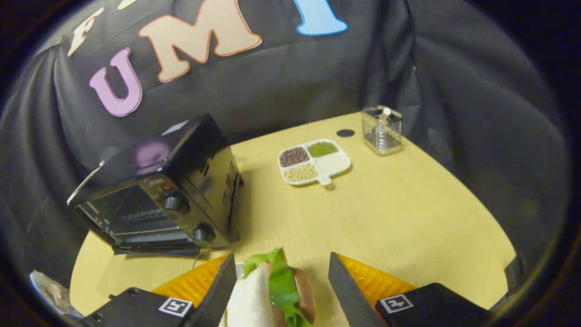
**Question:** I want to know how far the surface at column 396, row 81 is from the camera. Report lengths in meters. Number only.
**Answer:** 0.645

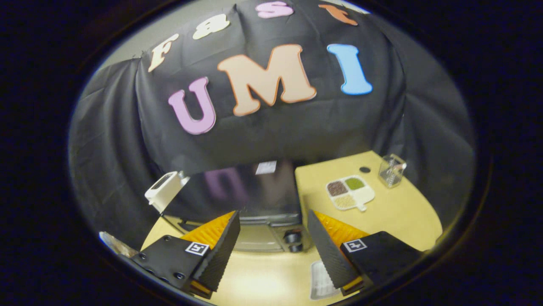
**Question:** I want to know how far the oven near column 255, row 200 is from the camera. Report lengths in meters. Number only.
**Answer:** 0.241

